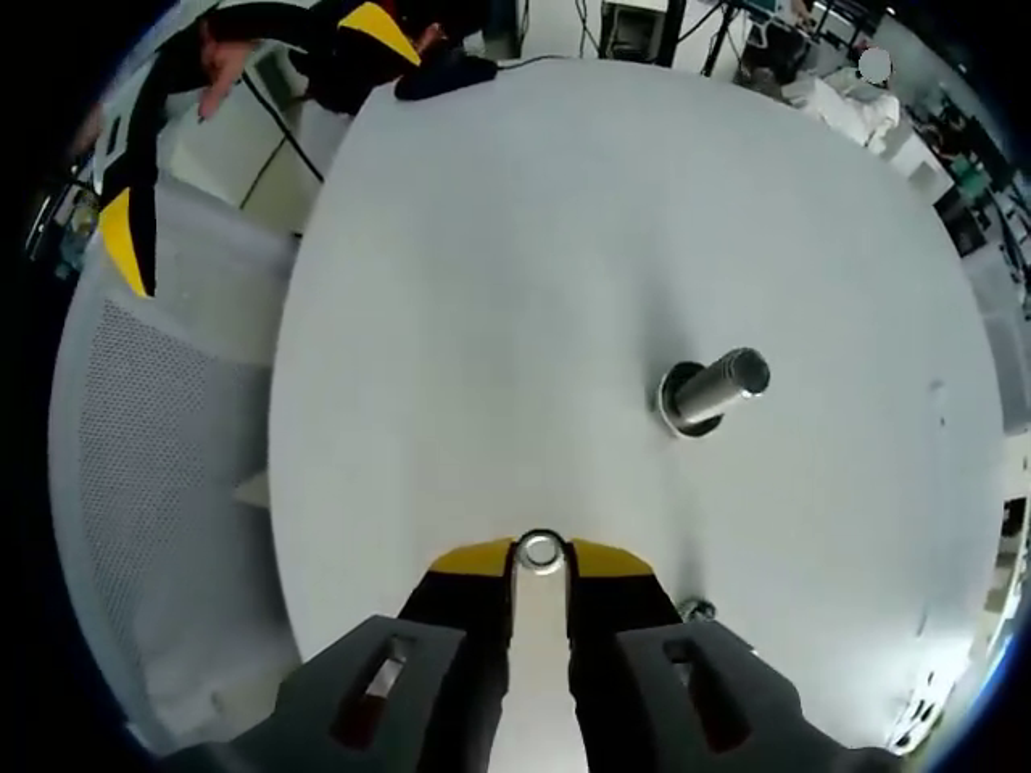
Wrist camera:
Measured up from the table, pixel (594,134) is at 0 centimeters.
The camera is 16 centimeters above the table.
